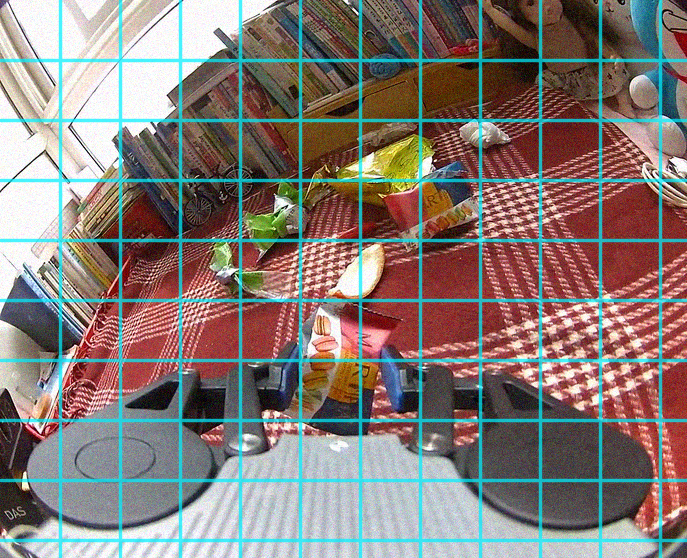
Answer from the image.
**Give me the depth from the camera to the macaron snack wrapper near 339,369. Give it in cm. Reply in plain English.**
13 centimeters from the camera.

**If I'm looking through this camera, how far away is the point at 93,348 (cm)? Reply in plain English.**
The depth is 47 centimeters.

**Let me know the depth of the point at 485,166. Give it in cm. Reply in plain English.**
Estimated at 32 centimeters.

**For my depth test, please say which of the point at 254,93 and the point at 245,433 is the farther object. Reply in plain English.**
The point at 254,93.

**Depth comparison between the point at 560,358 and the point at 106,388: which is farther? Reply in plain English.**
The point at 106,388 is the more distant one.

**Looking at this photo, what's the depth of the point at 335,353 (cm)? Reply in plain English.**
It's about 14 centimeters away.

